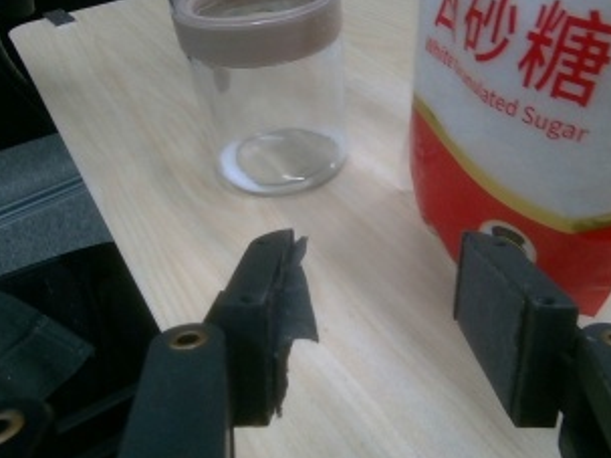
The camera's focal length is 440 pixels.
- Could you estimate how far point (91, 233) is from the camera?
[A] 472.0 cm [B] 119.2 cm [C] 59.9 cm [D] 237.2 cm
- [B]
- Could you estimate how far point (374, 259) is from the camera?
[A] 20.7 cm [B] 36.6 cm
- [A]
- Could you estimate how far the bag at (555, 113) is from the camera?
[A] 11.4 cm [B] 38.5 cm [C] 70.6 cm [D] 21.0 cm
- [A]
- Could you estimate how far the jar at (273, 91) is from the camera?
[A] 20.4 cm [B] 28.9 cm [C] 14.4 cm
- [A]
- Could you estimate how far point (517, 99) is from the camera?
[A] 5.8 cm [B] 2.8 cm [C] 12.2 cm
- [C]
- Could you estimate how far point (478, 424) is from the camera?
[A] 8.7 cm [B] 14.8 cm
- [B]
